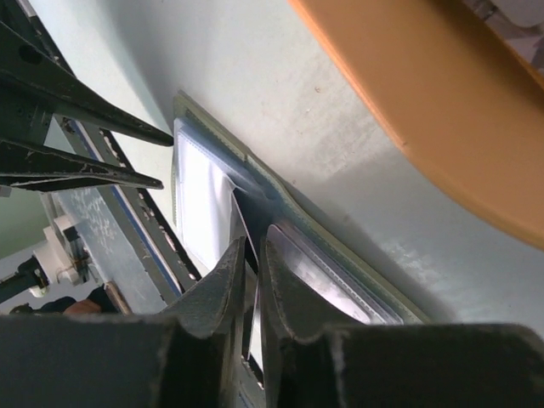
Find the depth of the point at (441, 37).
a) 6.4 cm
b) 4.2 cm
a
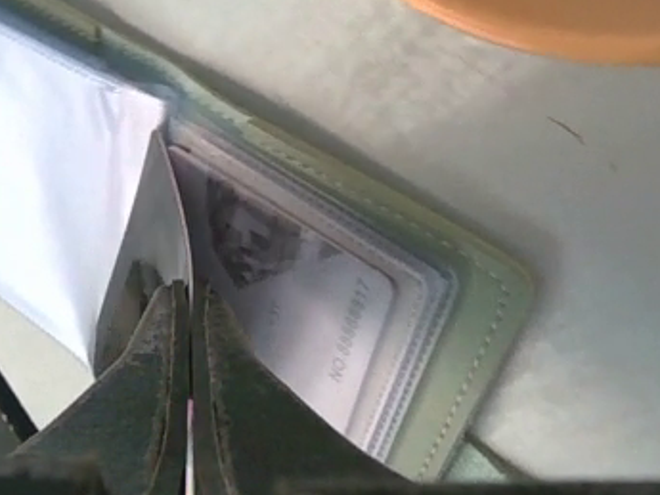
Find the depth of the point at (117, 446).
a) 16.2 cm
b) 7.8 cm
b
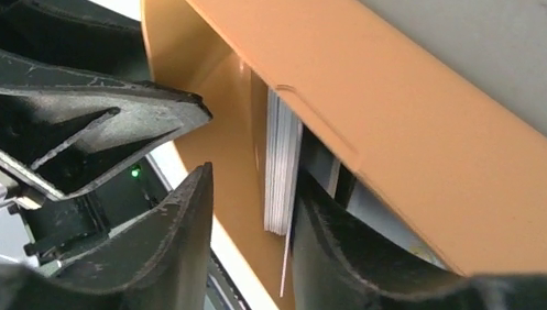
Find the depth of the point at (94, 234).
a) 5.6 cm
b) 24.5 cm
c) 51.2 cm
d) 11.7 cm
c
